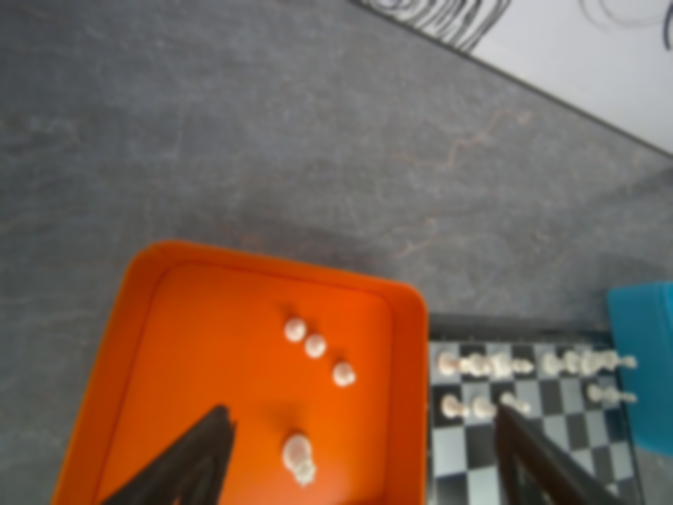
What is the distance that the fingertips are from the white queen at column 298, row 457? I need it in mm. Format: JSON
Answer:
{"answer_mm": 112}
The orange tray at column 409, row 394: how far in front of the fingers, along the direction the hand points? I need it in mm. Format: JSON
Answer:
{"answer_mm": 81}
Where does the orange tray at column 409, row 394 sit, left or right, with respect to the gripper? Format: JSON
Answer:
{"answer": "right"}
